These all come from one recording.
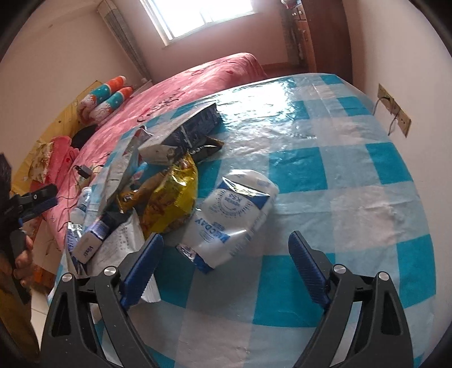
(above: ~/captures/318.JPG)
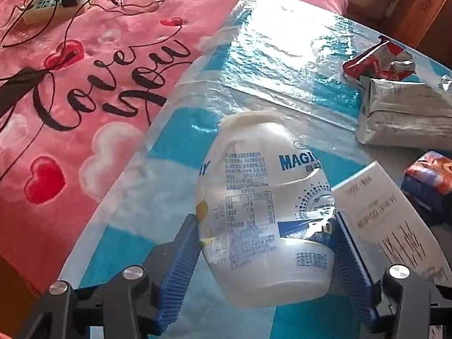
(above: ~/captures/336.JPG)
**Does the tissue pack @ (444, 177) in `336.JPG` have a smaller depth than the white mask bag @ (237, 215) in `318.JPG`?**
No.

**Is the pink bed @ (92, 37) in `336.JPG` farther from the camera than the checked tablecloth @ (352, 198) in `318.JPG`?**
Yes.

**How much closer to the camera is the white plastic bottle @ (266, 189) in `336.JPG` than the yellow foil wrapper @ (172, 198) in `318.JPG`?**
41 millimetres.

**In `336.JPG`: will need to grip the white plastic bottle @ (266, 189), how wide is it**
Approximately 57 millimetres.

